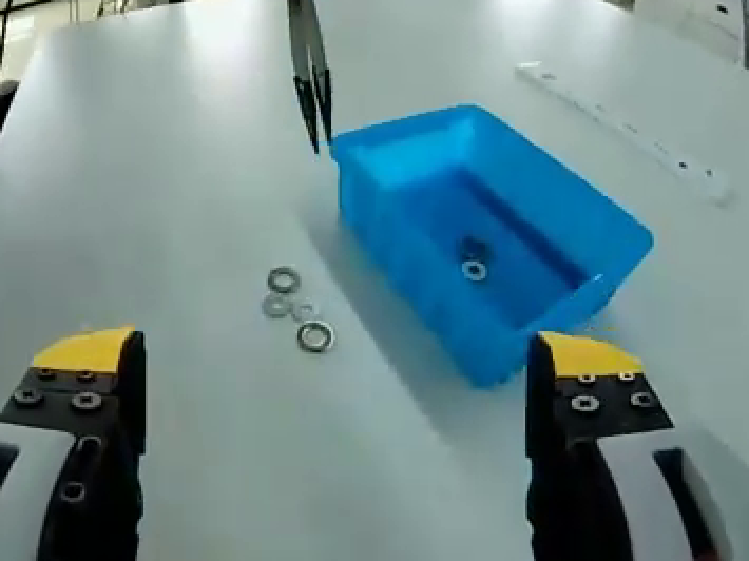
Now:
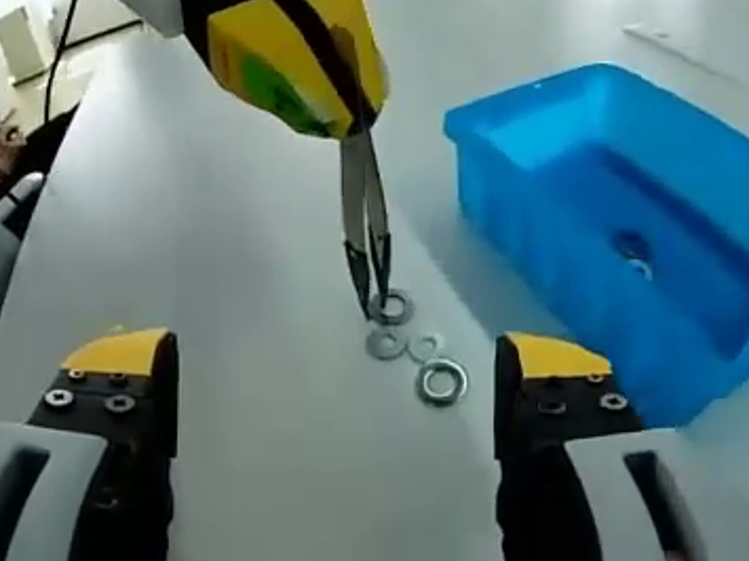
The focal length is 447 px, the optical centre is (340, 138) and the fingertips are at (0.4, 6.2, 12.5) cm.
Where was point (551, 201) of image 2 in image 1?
[411, 212]
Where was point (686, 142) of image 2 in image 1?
[530, 175]
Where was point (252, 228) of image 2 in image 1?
[174, 218]
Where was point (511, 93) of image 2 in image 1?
[386, 125]
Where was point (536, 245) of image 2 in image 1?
[393, 245]
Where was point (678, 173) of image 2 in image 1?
[523, 199]
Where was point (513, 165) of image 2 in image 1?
[378, 184]
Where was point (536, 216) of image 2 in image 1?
[396, 223]
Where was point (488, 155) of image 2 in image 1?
[360, 173]
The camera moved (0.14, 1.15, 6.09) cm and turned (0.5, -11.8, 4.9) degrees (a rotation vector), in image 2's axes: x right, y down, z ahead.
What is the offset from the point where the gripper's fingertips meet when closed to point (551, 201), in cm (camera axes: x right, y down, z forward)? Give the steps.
In image 1: (411, 212)
Lens distortion: too large to triangulate
Depth ≈ 14.4 cm
Right of the camera ≈ 7.5 cm
Down from the camera ≈ 2.2 cm
From the fingertips = (right, down, depth) - fingertips = (7.5, 2.2, 14.4) - (0.4, 6.2, 12.5) = (7.1, -4.0, 1.9) cm
Between the fingers? no
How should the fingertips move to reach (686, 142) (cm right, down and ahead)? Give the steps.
In image 1: (530, 175)
Lens distortion: too large to triangulate
Depth ≈ 17.8 cm
Right of the camera ≈ 17.7 cm
Down from the camera ≈ 0.2 cm
From the fingertips = (right, down, depth) - fingertips = (17.7, 0.2, 17.8) - (0.4, 6.2, 12.5) = (17.3, -6.0, 5.3) cm
Between the fingers? no
